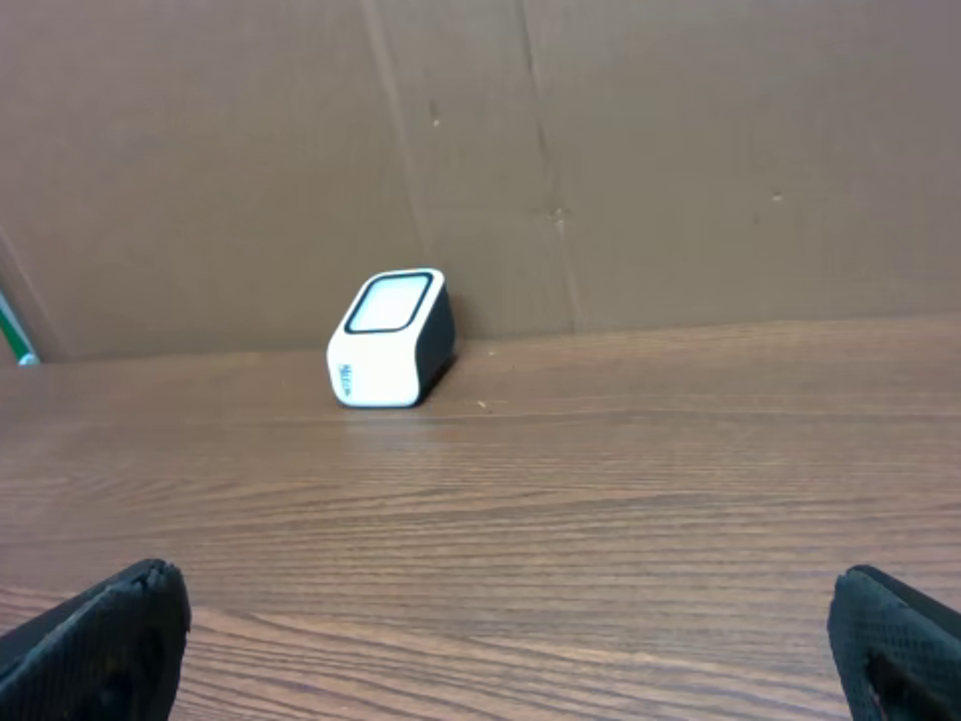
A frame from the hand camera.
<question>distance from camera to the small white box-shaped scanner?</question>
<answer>56.3cm</answer>
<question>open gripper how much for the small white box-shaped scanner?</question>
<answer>11.8cm</answer>
